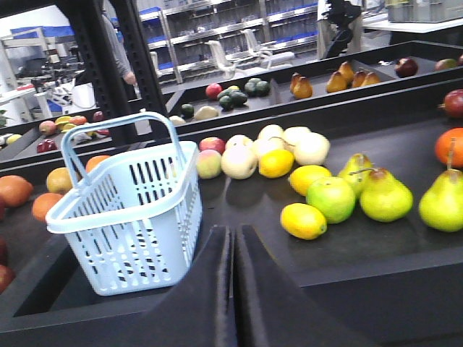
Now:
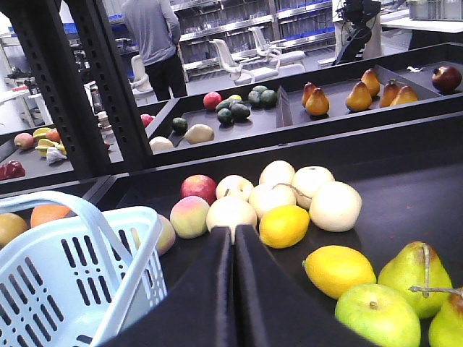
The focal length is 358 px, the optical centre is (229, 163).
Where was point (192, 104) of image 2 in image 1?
[196, 94]
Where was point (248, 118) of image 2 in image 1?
[245, 103]
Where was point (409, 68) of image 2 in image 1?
[380, 62]
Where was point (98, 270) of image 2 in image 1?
[152, 186]
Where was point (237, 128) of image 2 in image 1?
[237, 110]
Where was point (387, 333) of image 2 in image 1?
[335, 194]
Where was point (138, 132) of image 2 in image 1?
[162, 108]
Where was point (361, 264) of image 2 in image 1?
[324, 171]
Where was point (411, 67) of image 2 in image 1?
[382, 61]
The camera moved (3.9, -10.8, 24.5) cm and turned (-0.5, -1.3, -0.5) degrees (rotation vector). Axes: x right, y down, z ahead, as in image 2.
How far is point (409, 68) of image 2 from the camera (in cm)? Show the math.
Match in image 1: (380, 62)
Lens distortion: small
Without the rotation = (380, 62) rotated by (0.5, 1.3, 0.5) degrees = (391, 59)
Parallax in x = 391 − 409 = -18 px
Pixels from centre = 391 − 229 = 162 px
Depth = (focal length × move right − pixels from centre × move ahead) ÷ parallax = (358 × 3.9 − 162 × 24.5) ÷ (-18) = (1396.2 − 3969) ÷ (-18) = -2572.8 ÷ (-18) = 142.9 cm
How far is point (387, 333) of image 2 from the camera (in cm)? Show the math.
Match in image 1: (335, 194)
Lens distortion: small
Without the rotation = (335, 194) rotated by (0.5, 1.3, 0.5) degrees = (344, 192)
Parallax in y = 192 − 333 = -141 px
Pixels from centre = 192 − 163 = 29 px
Depth = (focal length × move down − pixels from centre × move ahead) ÷ parallax = (358 × (-10.8) − 29 × 24.5) ÷ (-141) = (-3866.4 − 710.5) ÷ (-141) = -4576.9 ÷ (-141) = 32.5 cm
